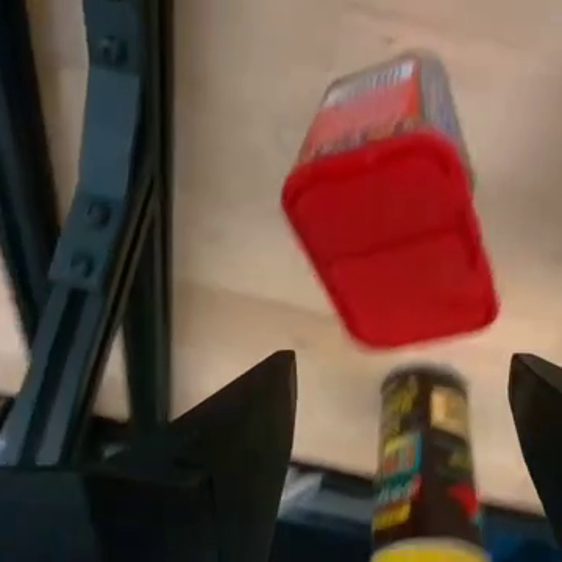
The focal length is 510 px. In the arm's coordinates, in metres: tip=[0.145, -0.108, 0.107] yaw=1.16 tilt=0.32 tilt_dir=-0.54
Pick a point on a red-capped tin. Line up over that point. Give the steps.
Red-capped tin: at (391, 211)
Spot straight below the gripper: (388, 271)
Gap right in the picture ≈ 0.000 m
Gap up in the picture ≈ 0.020 m
Picture right, in the arm's axes = (cos(yaw), sin(yaw)) = (cos(1.16), sin(1.16)) = (0.399, 0.917)
Picture up, in the arm's axes = (-sin(yaw), cos(yaw)) = (-0.917, 0.399)
Move = gap right × picture right + gap up × picture up = 0.000 × (0.399, 0.917) + 0.020 × (-0.917, 0.399) = (-0.018, 0.008) m
Goal = tip + move = (0.145, -0.108) + (-0.018, 0.008) = (0.127, -0.100) m
Distance to move = √((-0.018)² + 0.008²) = 0.01970 m
Already lined up (within 0.02 m)? 0.01970 < 0.02, so yes
